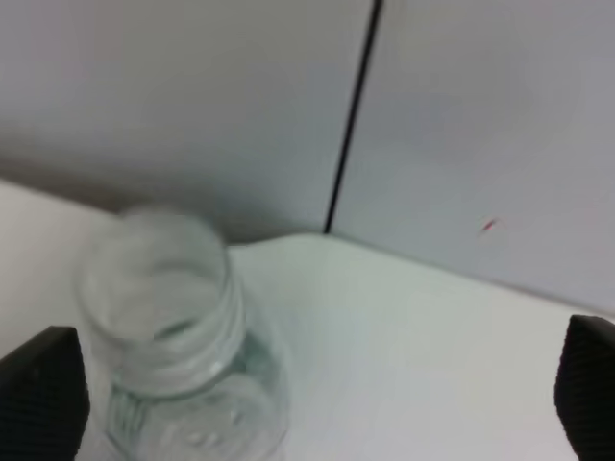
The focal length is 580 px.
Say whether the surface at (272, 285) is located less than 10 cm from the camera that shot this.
No
